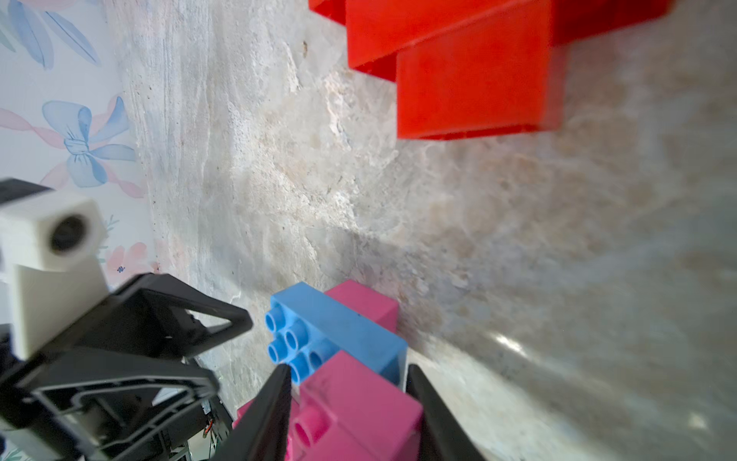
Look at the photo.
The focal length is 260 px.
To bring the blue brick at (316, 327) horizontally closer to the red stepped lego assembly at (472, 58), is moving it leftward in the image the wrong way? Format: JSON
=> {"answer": "yes"}
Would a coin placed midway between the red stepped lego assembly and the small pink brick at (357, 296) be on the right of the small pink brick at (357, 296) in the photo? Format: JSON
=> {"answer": "yes"}
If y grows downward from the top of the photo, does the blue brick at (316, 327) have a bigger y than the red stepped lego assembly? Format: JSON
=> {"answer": "yes"}
